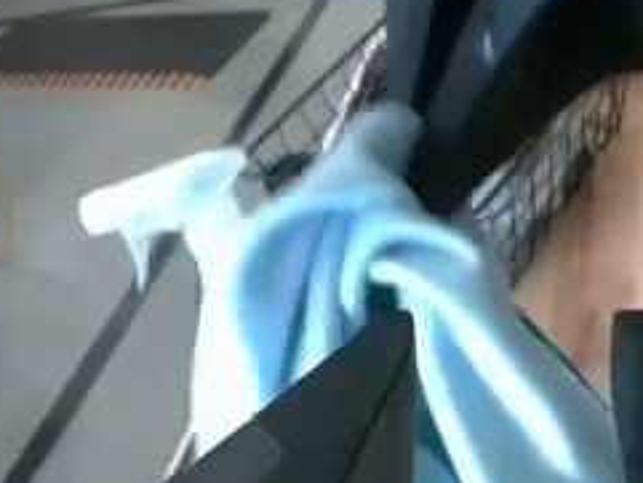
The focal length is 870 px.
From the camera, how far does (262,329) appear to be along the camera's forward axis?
167 millimetres

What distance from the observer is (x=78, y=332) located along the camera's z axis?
2213 millimetres

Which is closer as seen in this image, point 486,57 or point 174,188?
point 486,57

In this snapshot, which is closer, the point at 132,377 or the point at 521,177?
the point at 521,177

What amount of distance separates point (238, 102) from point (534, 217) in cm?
221.1

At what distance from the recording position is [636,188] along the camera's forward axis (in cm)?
66.2

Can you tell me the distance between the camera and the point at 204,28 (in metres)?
3.275

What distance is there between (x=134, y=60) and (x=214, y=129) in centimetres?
73.5

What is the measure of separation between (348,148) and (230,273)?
38 millimetres

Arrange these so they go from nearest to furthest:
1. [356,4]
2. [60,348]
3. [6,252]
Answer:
[60,348], [6,252], [356,4]

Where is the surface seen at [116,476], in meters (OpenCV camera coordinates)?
(-0.402, 0.468, 1.825)

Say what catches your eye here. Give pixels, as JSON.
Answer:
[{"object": "light teal-blue fabric", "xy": [430, 348]}]

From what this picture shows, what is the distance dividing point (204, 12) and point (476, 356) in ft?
11.174

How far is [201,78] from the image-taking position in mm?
2988

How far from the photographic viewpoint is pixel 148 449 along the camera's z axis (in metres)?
1.846

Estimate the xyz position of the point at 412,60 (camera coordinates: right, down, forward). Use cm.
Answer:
(2.1, -4.1, 19.1)

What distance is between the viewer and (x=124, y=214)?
1.382ft

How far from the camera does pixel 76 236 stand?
253.0 cm
